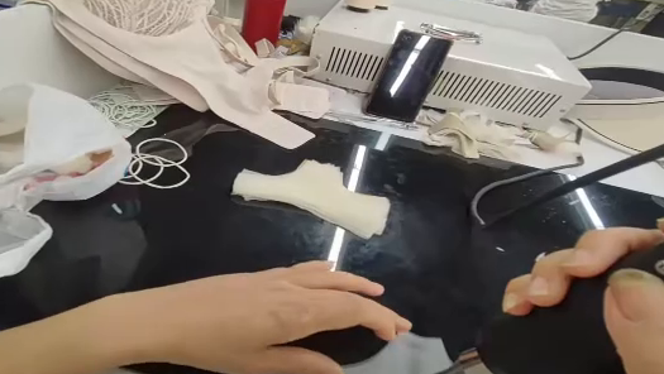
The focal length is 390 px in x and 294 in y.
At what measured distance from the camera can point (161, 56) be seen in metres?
0.40

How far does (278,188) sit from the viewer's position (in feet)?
1.23

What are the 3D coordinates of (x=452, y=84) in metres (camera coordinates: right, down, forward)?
(0.176, -0.203, 0.594)

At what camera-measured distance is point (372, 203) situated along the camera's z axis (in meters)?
0.38

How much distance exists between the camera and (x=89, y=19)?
13.68 inches

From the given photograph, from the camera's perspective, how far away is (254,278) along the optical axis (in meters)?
0.26

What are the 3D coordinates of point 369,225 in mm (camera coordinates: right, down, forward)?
(33, 46, 371)

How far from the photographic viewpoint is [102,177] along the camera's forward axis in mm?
299

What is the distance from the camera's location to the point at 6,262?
0.21m

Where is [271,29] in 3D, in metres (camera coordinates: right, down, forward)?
(-0.099, -0.343, 0.613)

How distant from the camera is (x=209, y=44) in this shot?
44.8 cm

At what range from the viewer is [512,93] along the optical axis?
591mm
